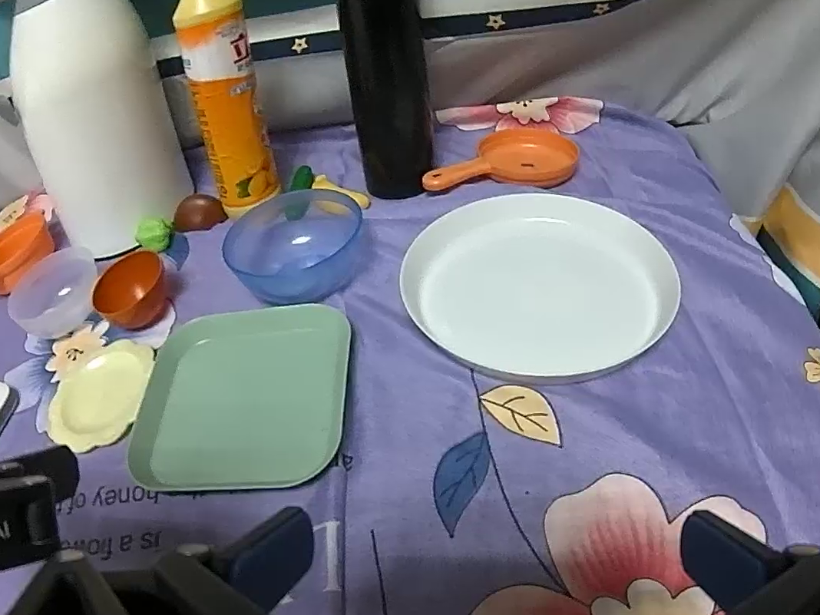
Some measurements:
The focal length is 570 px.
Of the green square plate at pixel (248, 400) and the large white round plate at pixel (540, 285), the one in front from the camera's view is the green square plate.
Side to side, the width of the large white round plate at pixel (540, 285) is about 190 millimeters.
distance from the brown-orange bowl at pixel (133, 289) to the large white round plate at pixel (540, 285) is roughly 316 millimeters
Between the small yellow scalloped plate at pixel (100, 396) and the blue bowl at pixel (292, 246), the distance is 192 millimeters.
